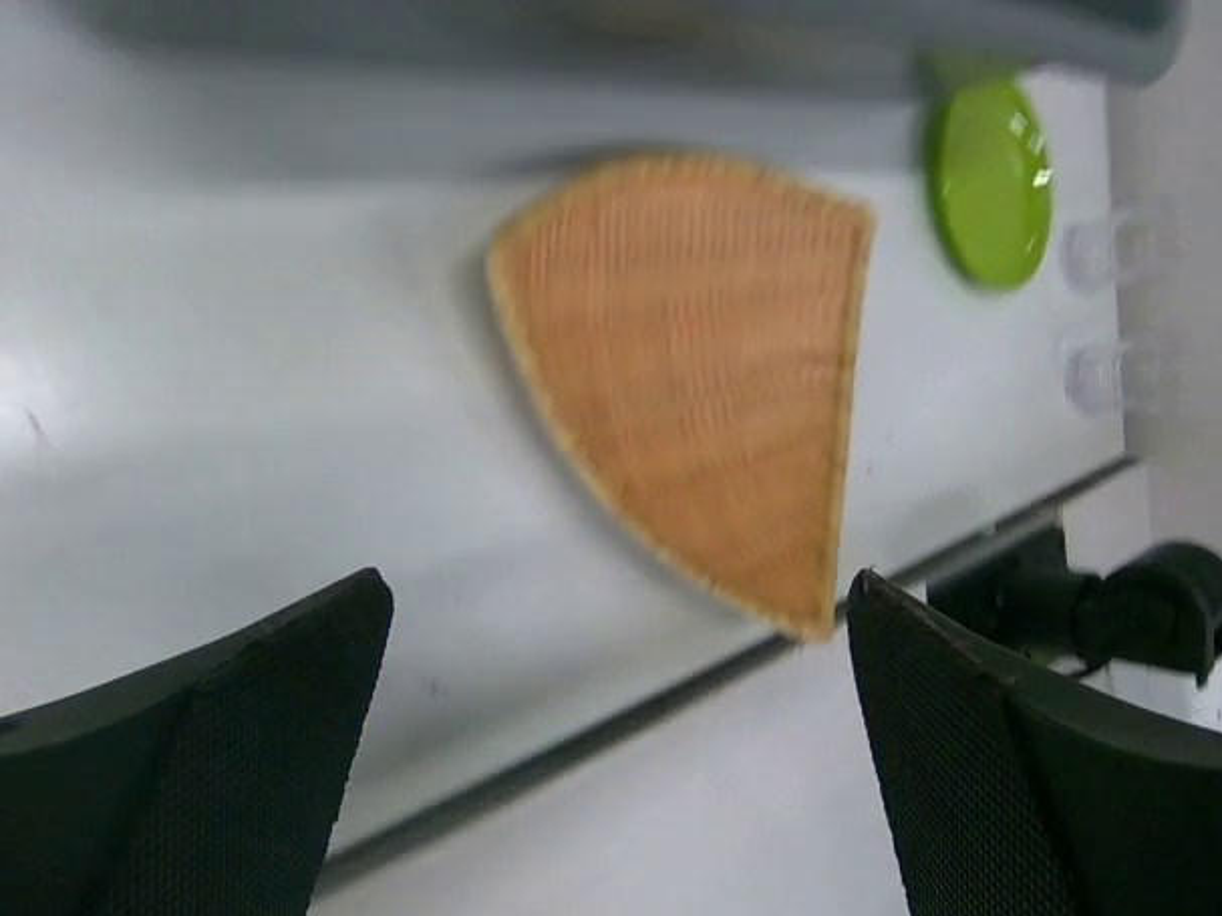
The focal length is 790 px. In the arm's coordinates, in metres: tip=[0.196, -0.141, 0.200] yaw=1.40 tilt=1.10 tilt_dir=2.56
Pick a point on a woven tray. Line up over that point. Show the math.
Woven tray: pixel (677, 292)
Spot straight below the gripper: (332, 563)
Gap right in the image ≈ 0.145 m
Gap up in the image ≈ 0.123 m
Image right, in the arm's axes = (cos(yaw), sin(yaw)) = (cos(1.40), sin(1.40)) = (0.170, 0.985)
Image up, in the arm's axes = (-sin(yaw), cos(yaw)) = (-0.985, 0.170)
Move = gap right · image right + gap up · image up = 0.145 · (0.170, 0.985) + 0.123 · (-0.985, 0.170) = (-0.097, 0.164) m
Goal = tip + move = (0.196, -0.141) + (-0.097, 0.164) = (0.099, 0.023) m
Length of the move = √((-0.097)² + 0.164²) = 0.191 m
Already lined up (within 0.02 m)? 0.191 ≥ 0.02, so no
